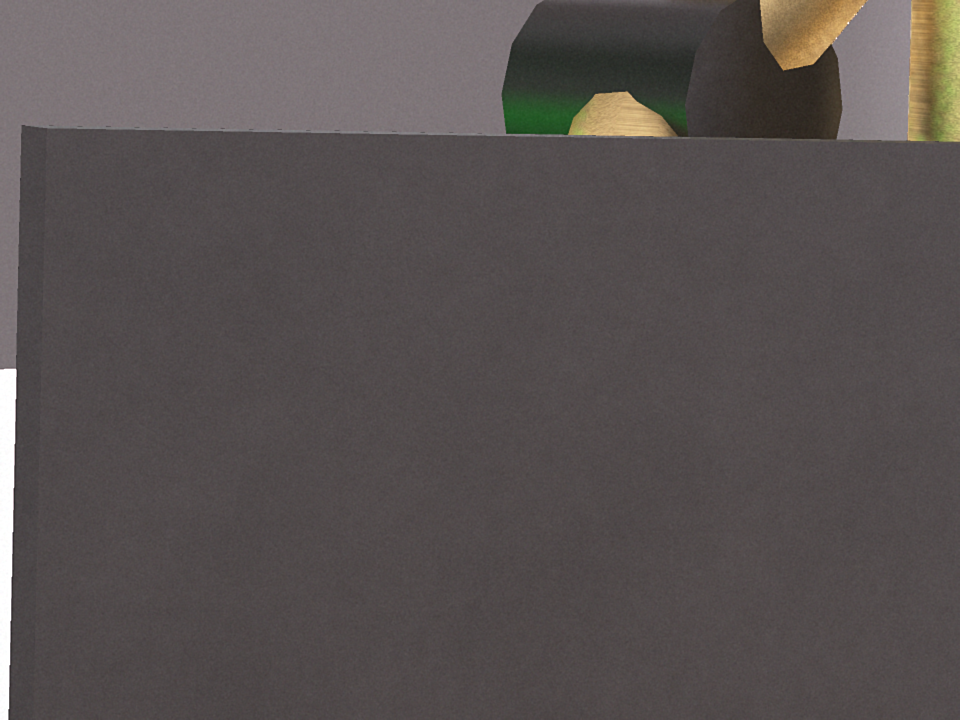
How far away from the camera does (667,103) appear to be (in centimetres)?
144.0

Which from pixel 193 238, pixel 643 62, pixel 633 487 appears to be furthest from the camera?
pixel 643 62

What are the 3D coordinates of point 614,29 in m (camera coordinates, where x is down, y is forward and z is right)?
(-0.147, 1.478, 0.060)

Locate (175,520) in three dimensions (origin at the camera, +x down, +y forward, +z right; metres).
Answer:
(0.049, 1.019, -0.093)

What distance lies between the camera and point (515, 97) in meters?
1.51

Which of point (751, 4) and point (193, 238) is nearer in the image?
point (193, 238)

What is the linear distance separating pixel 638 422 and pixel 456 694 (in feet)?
0.36

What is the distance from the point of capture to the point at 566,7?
4.951 feet

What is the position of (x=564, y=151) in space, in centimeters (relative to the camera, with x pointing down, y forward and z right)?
(-6.7, 107.4, 2.7)

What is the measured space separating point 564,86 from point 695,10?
0.237 feet

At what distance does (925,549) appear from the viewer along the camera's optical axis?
1164 mm

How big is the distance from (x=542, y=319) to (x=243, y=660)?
14.8cm

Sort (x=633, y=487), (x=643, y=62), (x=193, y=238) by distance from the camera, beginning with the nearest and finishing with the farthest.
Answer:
(x=193, y=238), (x=633, y=487), (x=643, y=62)

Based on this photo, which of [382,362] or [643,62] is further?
[643,62]

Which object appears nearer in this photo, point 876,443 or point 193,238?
point 193,238

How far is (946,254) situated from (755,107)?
0.32 meters

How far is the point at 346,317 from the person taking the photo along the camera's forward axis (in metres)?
1.04

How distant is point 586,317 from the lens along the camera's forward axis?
1085mm

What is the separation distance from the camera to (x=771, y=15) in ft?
4.79

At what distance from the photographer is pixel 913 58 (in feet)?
4.86

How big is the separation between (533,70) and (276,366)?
49.8 cm

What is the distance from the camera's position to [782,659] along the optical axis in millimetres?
1139

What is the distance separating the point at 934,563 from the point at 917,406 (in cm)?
5.7
